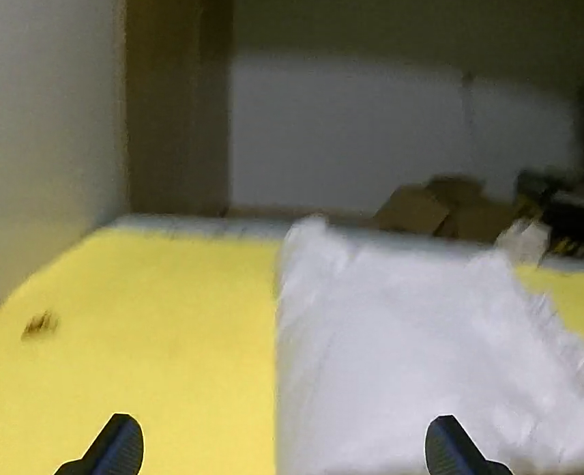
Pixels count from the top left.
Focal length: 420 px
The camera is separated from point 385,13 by 1.67 m.
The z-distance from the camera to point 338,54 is 1.75 m.
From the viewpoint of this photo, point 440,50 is 1.67 m away.
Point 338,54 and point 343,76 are 0.10 m apart.
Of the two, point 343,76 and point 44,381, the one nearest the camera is point 44,381.
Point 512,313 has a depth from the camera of 0.33 m.
